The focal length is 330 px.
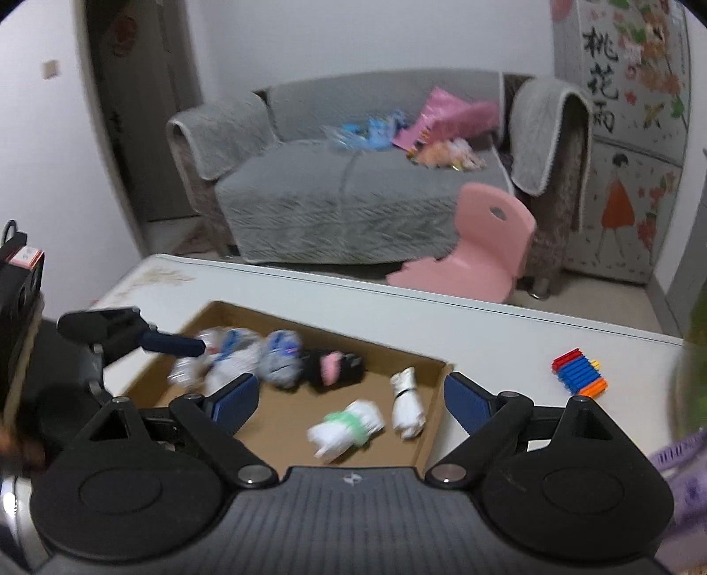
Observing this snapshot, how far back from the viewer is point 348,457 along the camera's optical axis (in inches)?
11.79

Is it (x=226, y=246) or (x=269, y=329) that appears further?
(x=226, y=246)

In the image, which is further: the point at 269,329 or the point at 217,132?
the point at 217,132

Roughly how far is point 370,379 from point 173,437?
11.94 inches

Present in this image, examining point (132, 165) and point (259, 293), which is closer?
point (259, 293)

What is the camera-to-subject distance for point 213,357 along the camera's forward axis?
36.5 centimetres

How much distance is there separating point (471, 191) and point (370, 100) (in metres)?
0.880

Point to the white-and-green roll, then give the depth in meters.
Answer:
[349, 427], 0.293 meters

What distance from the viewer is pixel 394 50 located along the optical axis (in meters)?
1.229

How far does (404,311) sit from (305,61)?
1.608 metres

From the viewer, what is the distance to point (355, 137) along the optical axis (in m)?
1.281

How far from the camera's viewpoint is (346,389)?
362mm

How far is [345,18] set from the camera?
1.174 metres

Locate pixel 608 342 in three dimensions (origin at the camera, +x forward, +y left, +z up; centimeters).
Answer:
(34.7, -35.1, -5.7)

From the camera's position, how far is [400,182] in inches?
41.26

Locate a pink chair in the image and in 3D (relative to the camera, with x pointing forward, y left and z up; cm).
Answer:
(482, 239), at (81.6, -34.5, 16.3)

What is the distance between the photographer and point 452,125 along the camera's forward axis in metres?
1.051

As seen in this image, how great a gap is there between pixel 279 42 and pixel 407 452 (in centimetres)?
191.2

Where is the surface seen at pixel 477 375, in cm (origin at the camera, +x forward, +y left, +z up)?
(35.6, -14.6, -8.6)
